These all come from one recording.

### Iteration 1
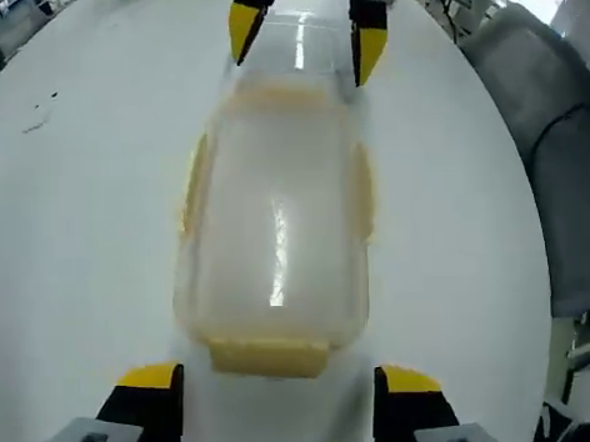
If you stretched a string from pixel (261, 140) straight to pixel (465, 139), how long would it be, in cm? Pixel (261, 140) and pixel (465, 139) are 19.6 cm apart.
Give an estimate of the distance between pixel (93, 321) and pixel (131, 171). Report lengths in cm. In the real scene, pixel (93, 321) and pixel (131, 171) are separated by 11.2 cm, point to point.
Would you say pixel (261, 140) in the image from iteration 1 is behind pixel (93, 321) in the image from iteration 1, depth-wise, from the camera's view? yes

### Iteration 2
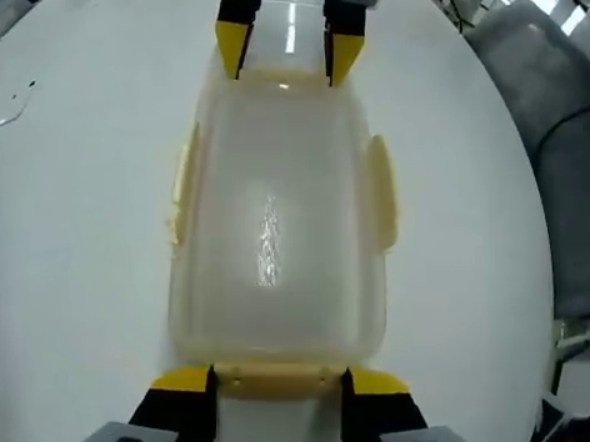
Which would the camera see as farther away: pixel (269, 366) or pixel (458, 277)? Of pixel (269, 366) and pixel (458, 277), the camera is farther from pixel (458, 277).
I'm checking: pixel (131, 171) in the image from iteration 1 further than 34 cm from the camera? no

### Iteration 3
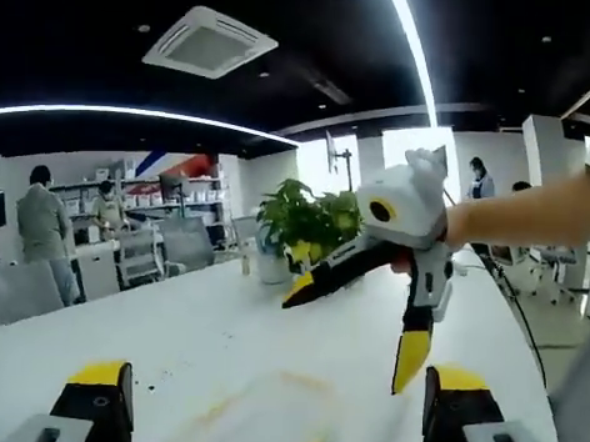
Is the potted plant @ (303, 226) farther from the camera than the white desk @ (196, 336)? yes
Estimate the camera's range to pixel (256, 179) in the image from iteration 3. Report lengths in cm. From where the picture was taken, pixel (256, 179) in the image from iteration 3 is about 692.2 cm away.
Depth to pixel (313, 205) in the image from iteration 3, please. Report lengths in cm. Looking through the camera, pixel (313, 205) in the image from iteration 3 is about 73.7 cm away.
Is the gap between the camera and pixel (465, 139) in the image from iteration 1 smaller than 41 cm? yes
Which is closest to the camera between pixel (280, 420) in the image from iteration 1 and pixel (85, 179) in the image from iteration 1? Pixel (280, 420) in the image from iteration 1 and pixel (85, 179) in the image from iteration 1 differ in depth, and the closer of them is pixel (280, 420) in the image from iteration 1.
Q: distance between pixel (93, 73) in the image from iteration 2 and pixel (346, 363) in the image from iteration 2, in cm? Between pixel (93, 73) in the image from iteration 2 and pixel (346, 363) in the image from iteration 2, the distance is 31.5 cm.
